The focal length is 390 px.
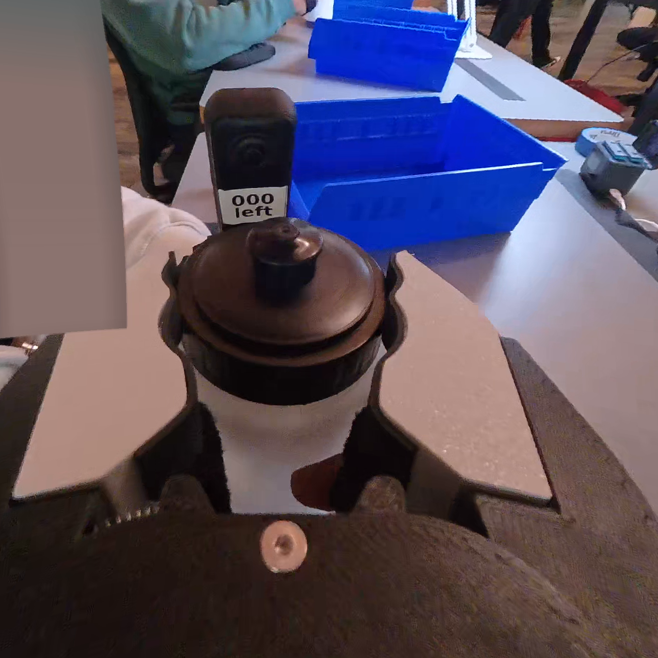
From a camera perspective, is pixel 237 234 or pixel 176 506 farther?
pixel 237 234

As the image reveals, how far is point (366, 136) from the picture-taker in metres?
0.541

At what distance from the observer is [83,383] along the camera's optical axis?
0.074 metres

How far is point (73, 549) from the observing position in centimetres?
5.0

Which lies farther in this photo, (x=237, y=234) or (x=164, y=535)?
(x=237, y=234)

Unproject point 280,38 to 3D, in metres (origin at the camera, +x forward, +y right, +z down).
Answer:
(0.951, -0.132, -0.791)

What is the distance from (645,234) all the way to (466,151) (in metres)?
0.243

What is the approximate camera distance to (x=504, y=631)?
0.051 meters

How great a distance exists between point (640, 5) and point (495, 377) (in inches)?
110.59

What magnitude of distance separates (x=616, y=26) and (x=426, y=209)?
17.383 ft

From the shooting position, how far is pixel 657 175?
0.662 m

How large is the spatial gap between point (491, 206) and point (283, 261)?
42.1cm

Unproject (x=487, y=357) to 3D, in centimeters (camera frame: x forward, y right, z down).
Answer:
(9.1, 3.3, 0.5)

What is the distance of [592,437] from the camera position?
0.258ft

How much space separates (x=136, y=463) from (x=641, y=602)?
0.072 m

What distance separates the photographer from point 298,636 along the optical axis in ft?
0.157

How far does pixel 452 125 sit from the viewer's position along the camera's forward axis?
0.566 metres

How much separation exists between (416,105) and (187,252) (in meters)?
0.410

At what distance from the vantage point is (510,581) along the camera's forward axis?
55 mm

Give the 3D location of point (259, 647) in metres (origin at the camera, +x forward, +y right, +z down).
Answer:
(0.047, -0.008, 0.033)
